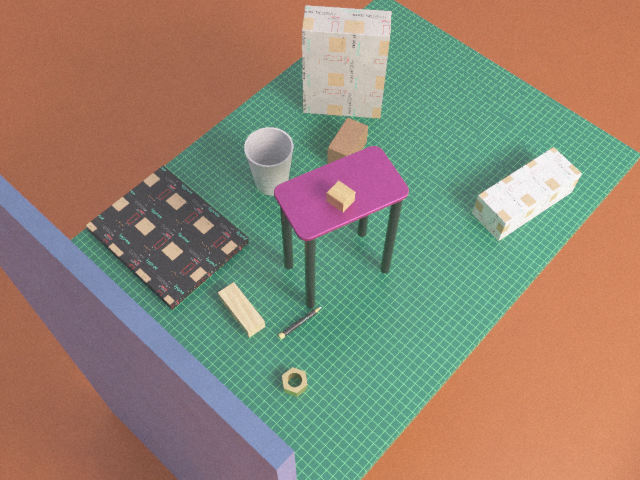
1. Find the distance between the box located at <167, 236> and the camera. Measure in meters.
Looks like 1.35 m.
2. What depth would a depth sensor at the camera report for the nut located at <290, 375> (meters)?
It's about 1.23 m away.
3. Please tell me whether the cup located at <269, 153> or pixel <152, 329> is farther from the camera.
The cup located at <269, 153> is further away.
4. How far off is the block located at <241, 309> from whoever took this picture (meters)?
Around 1.27 m.
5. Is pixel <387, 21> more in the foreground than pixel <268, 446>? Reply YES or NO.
NO
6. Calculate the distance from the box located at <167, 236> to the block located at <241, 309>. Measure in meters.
Straight line: 0.20 m.
